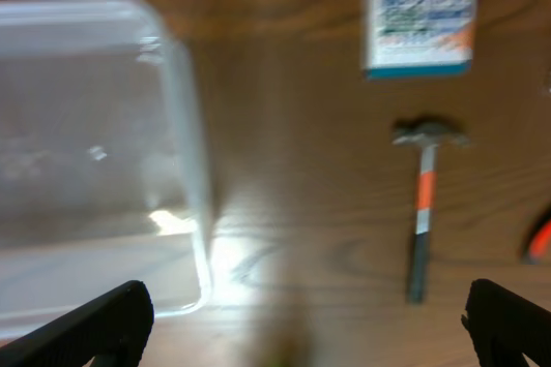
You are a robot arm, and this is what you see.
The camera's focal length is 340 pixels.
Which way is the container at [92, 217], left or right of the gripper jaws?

left

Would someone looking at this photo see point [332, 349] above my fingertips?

no

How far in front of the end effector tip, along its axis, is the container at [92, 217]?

18.2 cm

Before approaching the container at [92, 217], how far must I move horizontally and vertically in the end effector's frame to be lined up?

left by 18.6 cm, down by 7.7 cm

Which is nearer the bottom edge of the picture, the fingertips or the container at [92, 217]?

the fingertips

